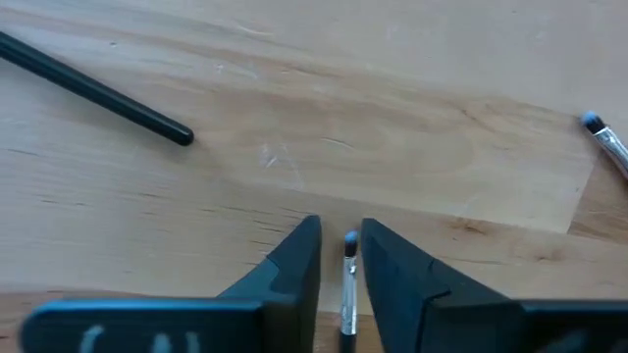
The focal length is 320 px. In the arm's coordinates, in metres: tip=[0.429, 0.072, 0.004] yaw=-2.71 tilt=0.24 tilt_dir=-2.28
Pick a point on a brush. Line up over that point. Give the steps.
Brush: at (604, 136)
Spot straight below the gripper: (345, 235)
Error right in the picture: about 0.082 m
Error up in the picture: about 0.034 m
Picture right, in the arm's axes = (cos(yaw), sin(yaw)) = (cos(-2.71), sin(-2.71)) = (-0.908, -0.418)
Picture up, in the arm's axes = (-sin(yaw), cos(yaw)) = (0.418, -0.908)
Move = error right * picture right + error up * picture up = 0.082 * (-0.908, -0.418) + 0.034 * (0.418, -0.908) = (-0.060, -0.065) m
Target = tip + move = (0.429, 0.072) + (-0.060, -0.065) = (0.369, 0.007) m
Distance to move = sqrt((-0.060)^2 + (-0.065)^2) = 0.088 m
Lined up already (within 0.02 m)? 0.088 >= 0.02, so no
